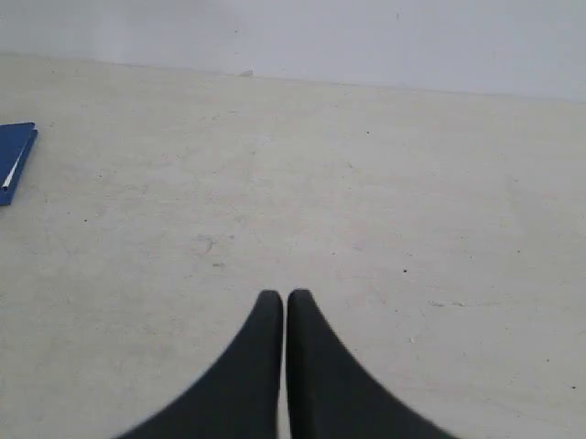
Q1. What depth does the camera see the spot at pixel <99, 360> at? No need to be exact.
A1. Approx. 30 centimeters

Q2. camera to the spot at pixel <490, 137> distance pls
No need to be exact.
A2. Approx. 54 centimeters

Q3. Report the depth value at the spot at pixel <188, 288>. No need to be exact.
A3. Approx. 35 centimeters

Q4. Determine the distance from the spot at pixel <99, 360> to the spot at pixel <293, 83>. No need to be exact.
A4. Approx. 49 centimeters

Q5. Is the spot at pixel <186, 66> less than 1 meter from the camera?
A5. Yes

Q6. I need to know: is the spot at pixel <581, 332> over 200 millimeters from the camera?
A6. Yes

